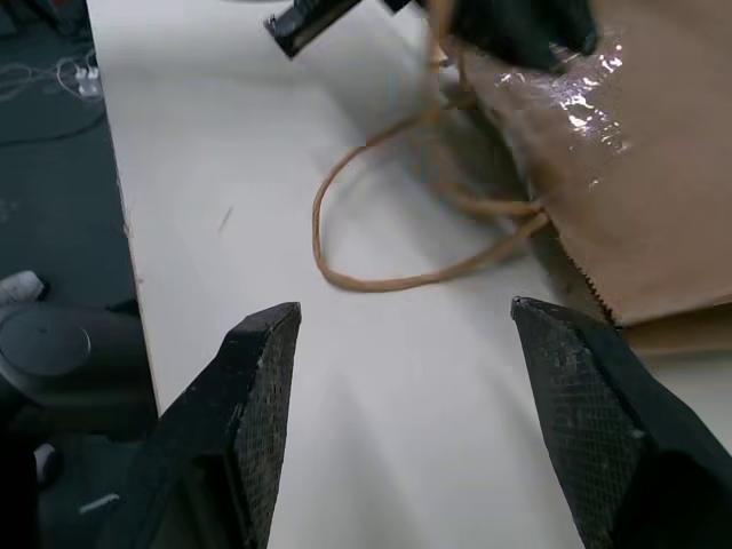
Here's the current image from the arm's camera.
camera range to the spot at (316, 205): 20.5 centimetres
3D distance between the spot at (483, 419) and the spot at (404, 216): 9.2 centimetres
the spot at (601, 407) to the spot at (316, 205) straight line: 15.8 centimetres
